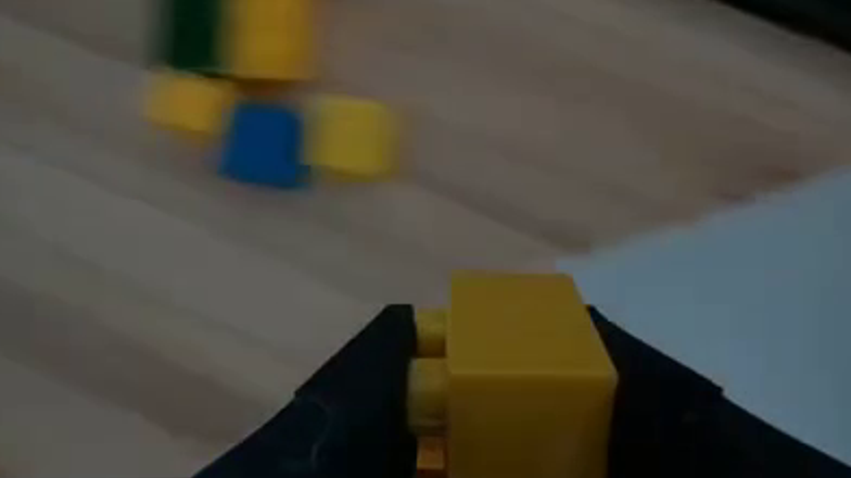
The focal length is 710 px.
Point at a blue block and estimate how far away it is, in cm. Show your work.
Pixel: (259, 161)
Endpoints: (261, 182), (275, 105)
Size in the image = sqrt((275 - 261)**2 + (182 - 105)**2) = 78 px
Actual size ~ 3.2 cm
Depth = focal length * actual size / size in the image = 710 * 3.2 / 78 = 29.1 cm
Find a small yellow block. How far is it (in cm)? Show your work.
Pixel: (352, 131)
Endpoints: (310, 133), (396, 141)
Size in the image = sqrt((396 - 310)**2 + (141 - 133)**2) = 86 px
Actual size ~ 3.7 cm
Depth = focal length * actual size / size in the image = 710 * 3.7 / 86 = 30.5 cm
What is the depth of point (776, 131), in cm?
31.3
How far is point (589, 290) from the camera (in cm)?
30.8
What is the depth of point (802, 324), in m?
0.30
